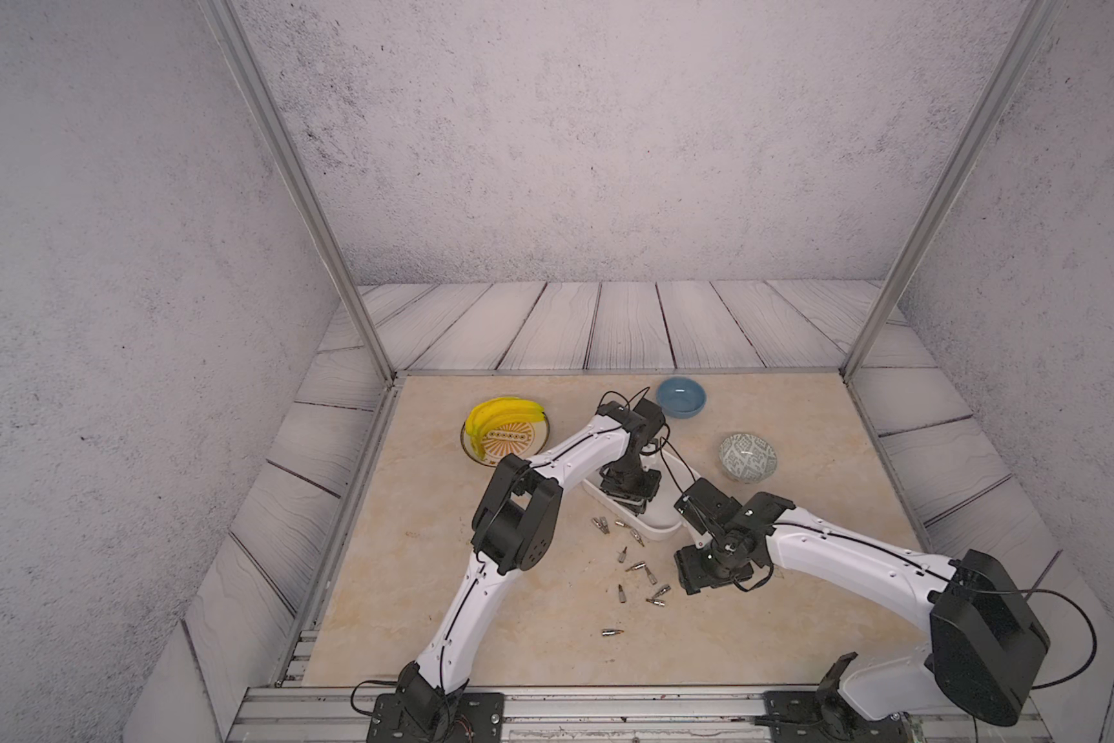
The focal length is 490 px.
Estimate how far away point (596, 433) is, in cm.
70.3
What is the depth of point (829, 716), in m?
0.654
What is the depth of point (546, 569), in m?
0.906
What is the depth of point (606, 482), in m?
0.914
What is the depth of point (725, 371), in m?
1.254
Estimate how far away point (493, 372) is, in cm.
126.3
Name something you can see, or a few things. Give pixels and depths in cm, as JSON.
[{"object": "yellow banana bunch", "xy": [485, 415], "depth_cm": 107.5}, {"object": "blue ceramic bowl", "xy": [679, 397], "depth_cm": 116.2}, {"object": "silver bit cluster", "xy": [635, 535], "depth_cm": 93.9}]
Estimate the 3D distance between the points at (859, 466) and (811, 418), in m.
0.149
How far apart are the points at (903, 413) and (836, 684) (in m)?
0.676
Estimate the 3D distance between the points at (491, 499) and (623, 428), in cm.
22.5
